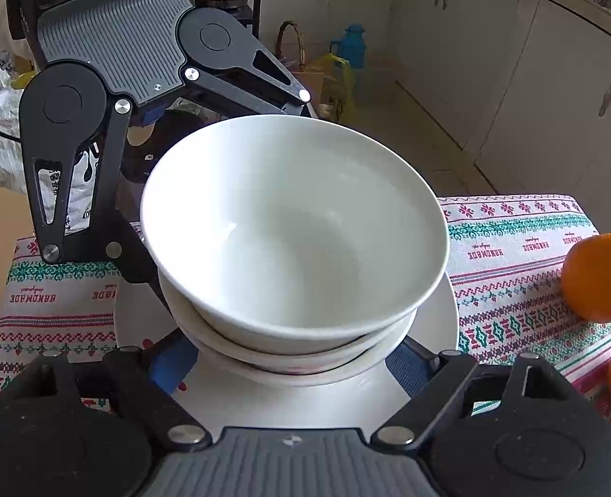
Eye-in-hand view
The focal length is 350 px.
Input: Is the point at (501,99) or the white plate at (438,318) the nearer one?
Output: white plate at (438,318)
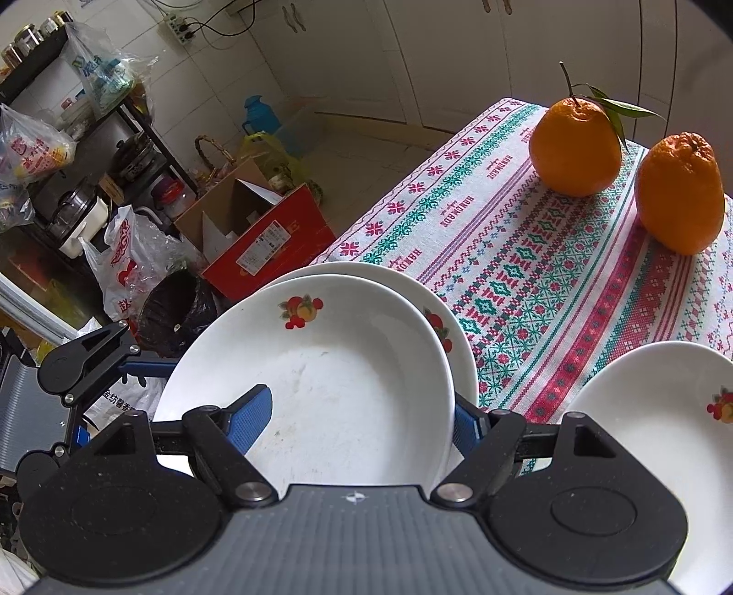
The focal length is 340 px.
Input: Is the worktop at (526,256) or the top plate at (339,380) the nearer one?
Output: top plate
